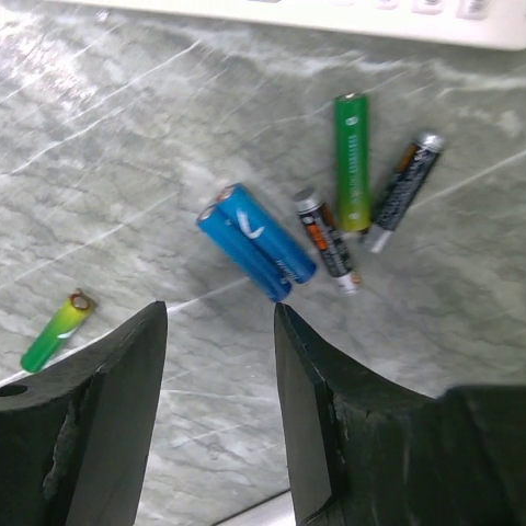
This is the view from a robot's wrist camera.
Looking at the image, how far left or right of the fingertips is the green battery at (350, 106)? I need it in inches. 1.5 in right
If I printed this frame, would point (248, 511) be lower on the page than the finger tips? Yep
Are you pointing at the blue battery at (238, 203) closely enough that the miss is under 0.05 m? Yep
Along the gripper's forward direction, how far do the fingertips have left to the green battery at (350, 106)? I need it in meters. 0.033 m
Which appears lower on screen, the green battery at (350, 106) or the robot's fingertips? The robot's fingertips
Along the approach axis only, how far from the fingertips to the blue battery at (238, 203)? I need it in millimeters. 25 mm
